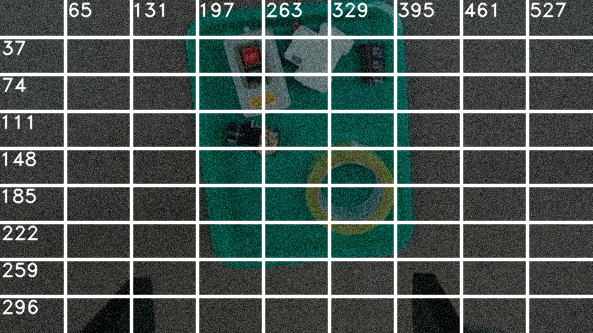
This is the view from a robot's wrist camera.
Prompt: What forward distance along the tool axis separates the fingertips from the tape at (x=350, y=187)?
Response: ~425 mm

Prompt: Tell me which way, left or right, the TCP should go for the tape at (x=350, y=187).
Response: right

